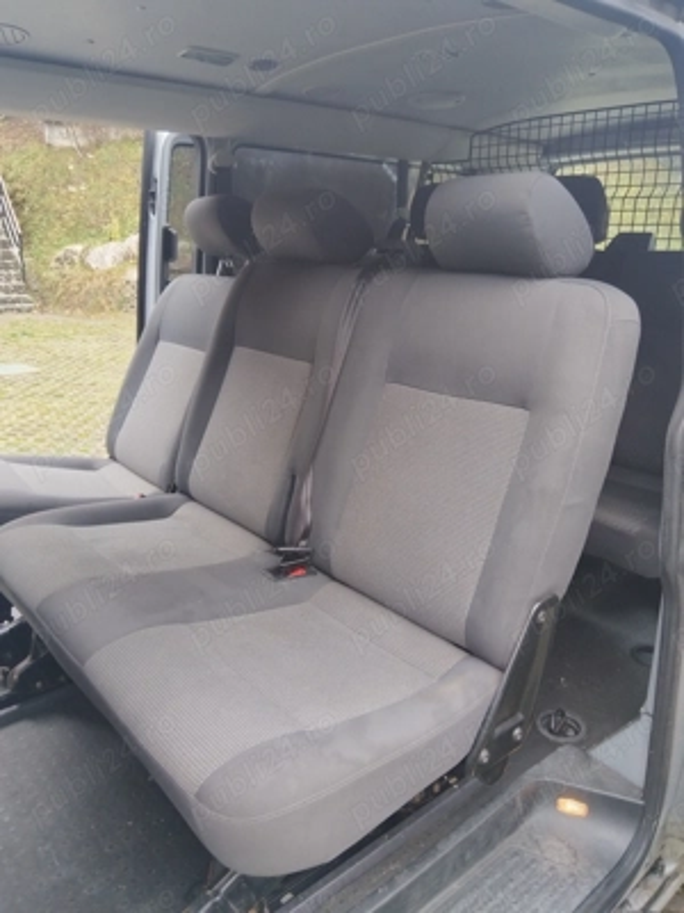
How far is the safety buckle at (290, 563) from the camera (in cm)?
130.1
